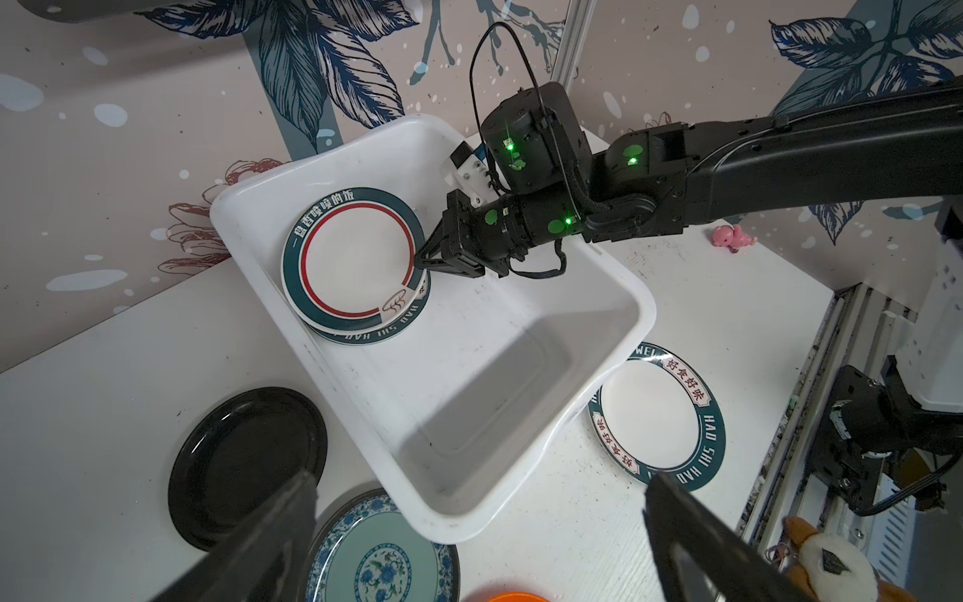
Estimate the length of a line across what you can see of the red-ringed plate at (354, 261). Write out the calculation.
Actual size ≈ 19.6 cm
Opposite edges: (341, 191), (366, 343)
Size in pixels = √((366 - 341)² + (343 - 191)²) = 154 px
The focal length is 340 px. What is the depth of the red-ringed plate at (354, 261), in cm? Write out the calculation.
Depth = focal length × actual size / size in pixels = 340 × 19.6 / 154 = 43.3 cm
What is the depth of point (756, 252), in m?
0.636
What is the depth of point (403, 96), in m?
0.587
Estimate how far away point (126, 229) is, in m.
0.416
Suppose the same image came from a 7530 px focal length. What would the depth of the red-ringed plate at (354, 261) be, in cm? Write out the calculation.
Depth = focal length × actual size / size in pixels = 7530 × 19.6 / 154 = 958.4 cm
